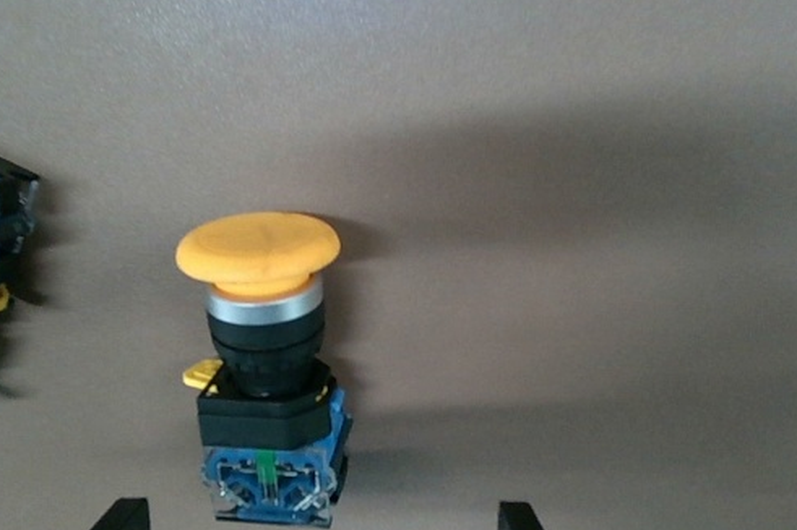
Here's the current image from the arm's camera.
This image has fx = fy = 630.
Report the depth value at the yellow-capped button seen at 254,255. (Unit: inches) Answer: approximately 5.7 in
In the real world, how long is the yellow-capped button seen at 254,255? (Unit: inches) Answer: approximately 1.5 in
